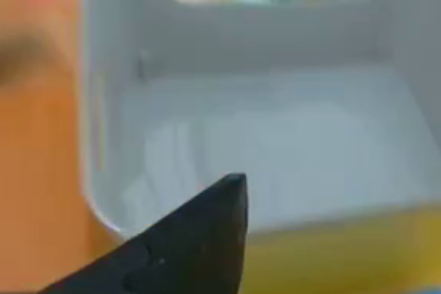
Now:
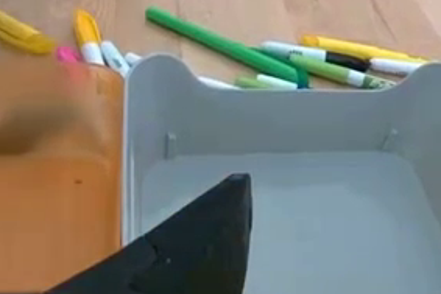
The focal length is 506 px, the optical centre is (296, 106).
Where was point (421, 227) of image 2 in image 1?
[413, 138]
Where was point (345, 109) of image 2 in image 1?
[327, 18]
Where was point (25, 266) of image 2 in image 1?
[1, 197]
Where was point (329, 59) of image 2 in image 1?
out of view
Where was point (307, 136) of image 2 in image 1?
[289, 50]
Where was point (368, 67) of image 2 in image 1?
out of view
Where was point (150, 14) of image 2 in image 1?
out of view
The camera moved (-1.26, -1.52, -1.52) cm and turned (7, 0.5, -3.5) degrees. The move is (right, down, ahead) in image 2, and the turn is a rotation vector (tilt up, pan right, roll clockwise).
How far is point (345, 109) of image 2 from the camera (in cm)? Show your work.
In image 1: (327, 18)
Lens distortion: small
Without the rotation = (327, 18) rotated by (-7, -0.5, 3.5) degrees = (326, 83)
Parallax in y = 83 - 109 = -26 px
Pixels from centre = 83 - 106 = -23 px
Depth = (focal length × move down - pixels from centre × move ahead) / parallax = (506 × (-1.52) - (-23) × (-1.52)) / (-26) = (-769.12 - 34.96) / (-26) = -804.08 / (-26) = 30.9 cm
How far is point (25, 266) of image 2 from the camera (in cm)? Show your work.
In image 1: (1, 197)
Lens distortion: small
Without the rotation = (1, 197) rotated by (-7, -0.5, 3.5) degrees = (-20, 244)
Parallax in x = -20 - 25 = -45 px
Pixels from centre = -20 - 296 = -316 px
Depth = (focal length × move right - pixels from centre × move ahead) / parallax = (506 × (-1.26) - (-316) × (-1.52)) / (-45) = (-637.56 - 480.32) / (-45) = -1117.88 / (-45) = 24.8 cm
